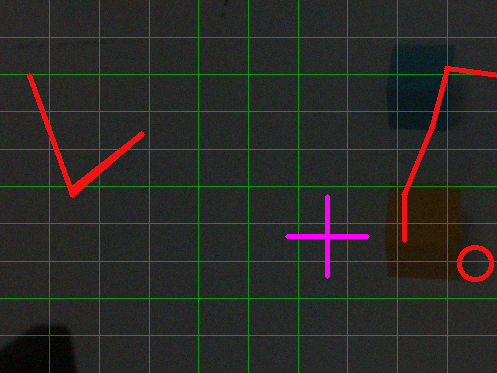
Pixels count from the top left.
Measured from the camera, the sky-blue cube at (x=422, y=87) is 40.7 centimetres away.
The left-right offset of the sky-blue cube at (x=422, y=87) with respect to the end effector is 7.4 centimetres right.
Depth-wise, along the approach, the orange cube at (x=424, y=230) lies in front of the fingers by 21.7 centimetres.
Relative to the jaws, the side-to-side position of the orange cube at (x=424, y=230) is 6.4 centimetres right.
